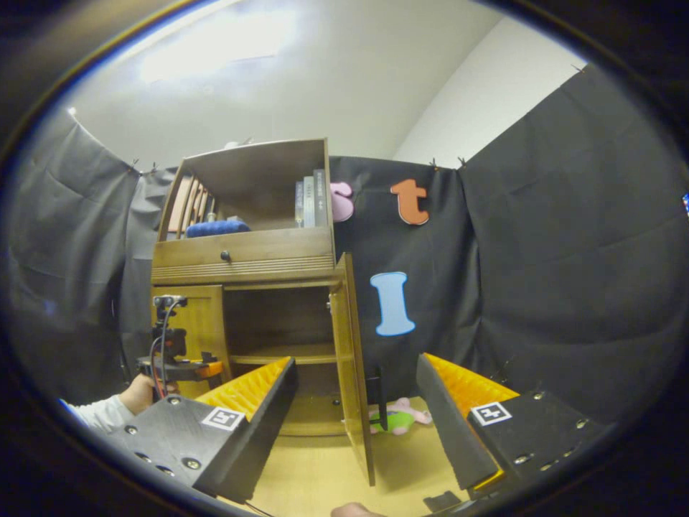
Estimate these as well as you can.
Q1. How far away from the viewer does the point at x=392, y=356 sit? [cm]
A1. 88.4 cm

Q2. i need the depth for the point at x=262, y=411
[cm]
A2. 8.1 cm

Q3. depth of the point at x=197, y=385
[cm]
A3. 41.0 cm

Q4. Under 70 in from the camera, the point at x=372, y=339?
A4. yes

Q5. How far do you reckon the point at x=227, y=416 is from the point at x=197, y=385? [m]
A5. 0.558 m

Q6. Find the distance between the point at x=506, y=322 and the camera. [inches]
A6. 31.0 in

